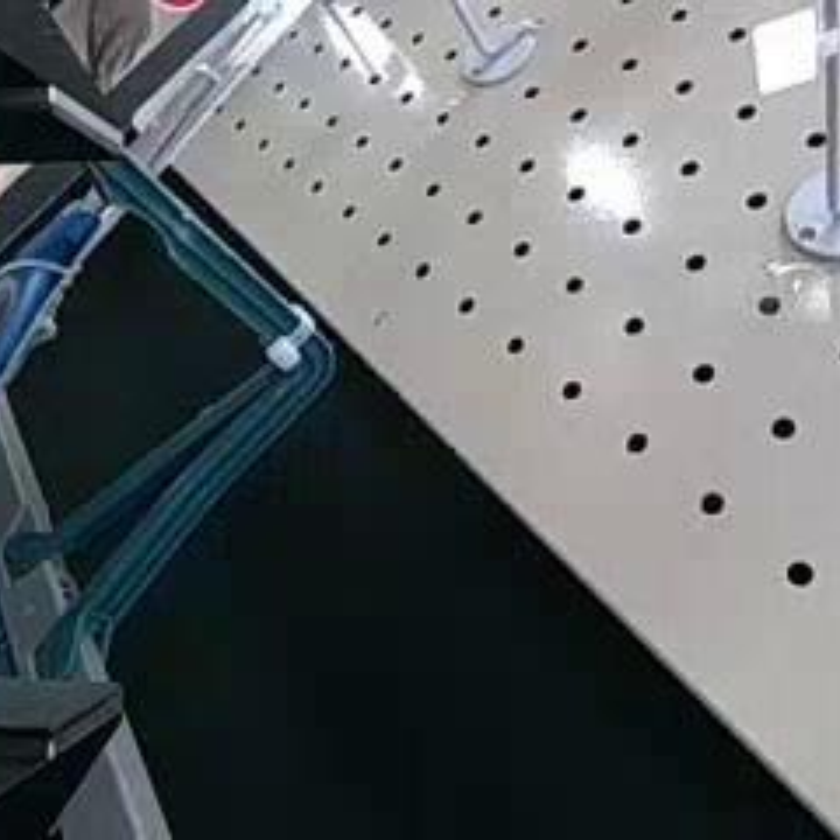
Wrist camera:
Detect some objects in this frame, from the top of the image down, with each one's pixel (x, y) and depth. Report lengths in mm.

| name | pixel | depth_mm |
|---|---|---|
| white paper tag | [785, 47] | 171 |
| metal stand | [491, 57] | 332 |

